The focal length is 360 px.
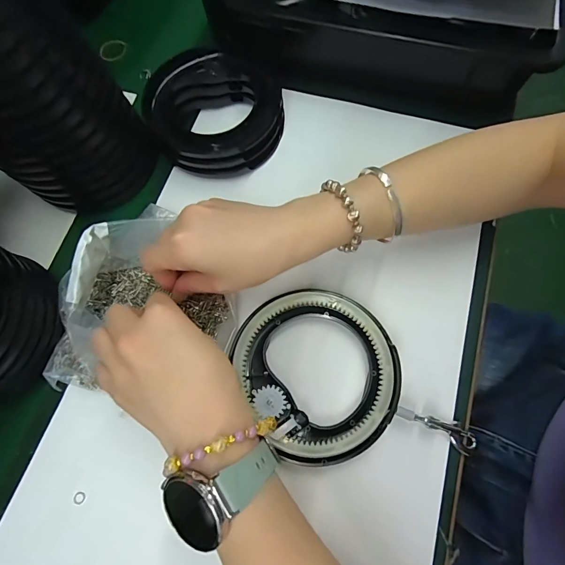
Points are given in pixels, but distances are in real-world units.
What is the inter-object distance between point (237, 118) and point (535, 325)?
15.96 inches

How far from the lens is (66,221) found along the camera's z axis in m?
0.373

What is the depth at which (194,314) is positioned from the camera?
0.998 feet

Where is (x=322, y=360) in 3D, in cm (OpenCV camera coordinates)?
(3.4, 6.6, 30.9)

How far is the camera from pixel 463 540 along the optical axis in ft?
1.021

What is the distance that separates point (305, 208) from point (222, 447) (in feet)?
0.530

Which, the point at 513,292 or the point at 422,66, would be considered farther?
the point at 513,292

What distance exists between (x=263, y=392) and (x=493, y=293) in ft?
3.719

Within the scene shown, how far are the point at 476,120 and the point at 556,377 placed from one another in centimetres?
26.7

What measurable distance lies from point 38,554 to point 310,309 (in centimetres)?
27.7

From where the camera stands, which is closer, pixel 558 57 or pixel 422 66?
pixel 558 57

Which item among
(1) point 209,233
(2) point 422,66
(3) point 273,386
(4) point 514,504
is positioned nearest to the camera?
(1) point 209,233

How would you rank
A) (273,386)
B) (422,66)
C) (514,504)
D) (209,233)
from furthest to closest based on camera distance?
1. (422,66)
2. (514,504)
3. (273,386)
4. (209,233)

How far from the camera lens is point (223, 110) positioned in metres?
0.399

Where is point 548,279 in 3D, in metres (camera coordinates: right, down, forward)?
(0.809, -0.009, 1.105)

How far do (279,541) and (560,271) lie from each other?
1230 millimetres

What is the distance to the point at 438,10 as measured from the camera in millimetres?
336

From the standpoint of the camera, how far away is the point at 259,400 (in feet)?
0.900

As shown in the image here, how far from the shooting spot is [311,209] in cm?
25.3

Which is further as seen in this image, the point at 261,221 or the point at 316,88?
the point at 316,88

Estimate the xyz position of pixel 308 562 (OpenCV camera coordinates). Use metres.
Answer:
(0.014, 0.150, 0.194)

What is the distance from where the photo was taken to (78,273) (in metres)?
0.261

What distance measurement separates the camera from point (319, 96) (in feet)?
1.317
